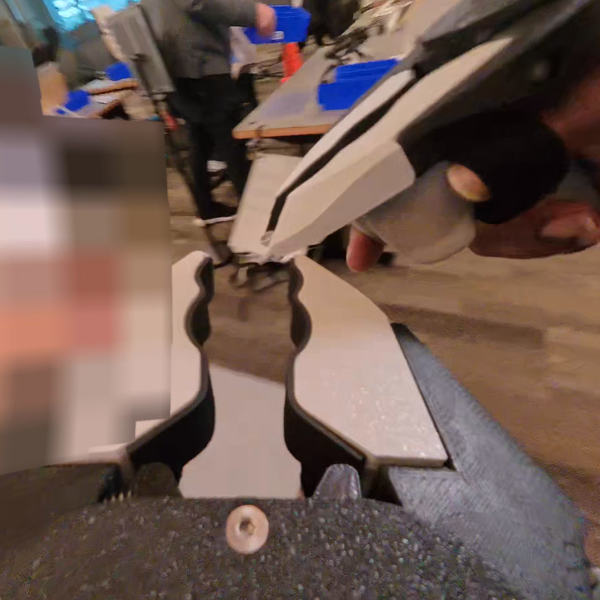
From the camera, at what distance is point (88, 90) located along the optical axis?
290.4 centimetres

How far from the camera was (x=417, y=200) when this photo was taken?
0.118 meters

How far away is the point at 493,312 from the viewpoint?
153.7 cm

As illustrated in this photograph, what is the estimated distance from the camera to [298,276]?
4.45 inches

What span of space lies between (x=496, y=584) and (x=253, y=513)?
3.2 cm

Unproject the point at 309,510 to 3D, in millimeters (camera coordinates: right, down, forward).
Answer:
(1, 30, 53)

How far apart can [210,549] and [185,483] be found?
483 millimetres

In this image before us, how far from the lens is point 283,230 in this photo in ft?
0.399

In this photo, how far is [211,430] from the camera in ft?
0.255

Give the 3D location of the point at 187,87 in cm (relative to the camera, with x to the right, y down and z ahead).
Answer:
(-51.7, -95.6, 150.0)

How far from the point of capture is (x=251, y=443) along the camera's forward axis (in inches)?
19.12

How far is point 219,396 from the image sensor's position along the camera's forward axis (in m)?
0.540

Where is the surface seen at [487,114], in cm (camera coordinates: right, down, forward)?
(5.0, -5.1, 10.4)

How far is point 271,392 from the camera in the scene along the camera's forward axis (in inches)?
21.02

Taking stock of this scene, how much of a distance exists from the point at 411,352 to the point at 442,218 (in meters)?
0.055

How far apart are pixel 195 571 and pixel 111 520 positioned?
14 mm
